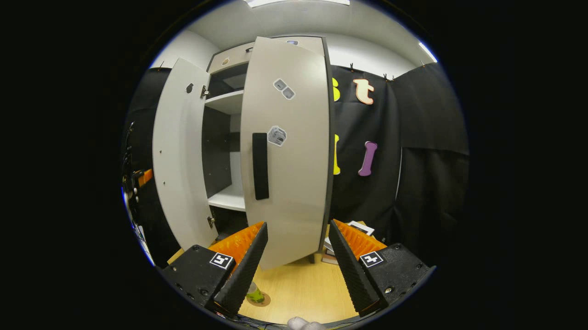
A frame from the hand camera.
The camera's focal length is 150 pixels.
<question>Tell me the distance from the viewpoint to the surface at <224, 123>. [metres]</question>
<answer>0.650 metres.</answer>
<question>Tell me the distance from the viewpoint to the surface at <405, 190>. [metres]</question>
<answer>0.911 metres.</answer>
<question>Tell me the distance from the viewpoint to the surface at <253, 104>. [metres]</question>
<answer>0.282 metres.</answer>
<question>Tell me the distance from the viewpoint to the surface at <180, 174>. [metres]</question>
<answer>0.391 metres.</answer>
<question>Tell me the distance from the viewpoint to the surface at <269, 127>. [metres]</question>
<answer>0.310 metres.</answer>
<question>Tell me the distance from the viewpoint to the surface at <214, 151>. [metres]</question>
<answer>0.591 metres.</answer>
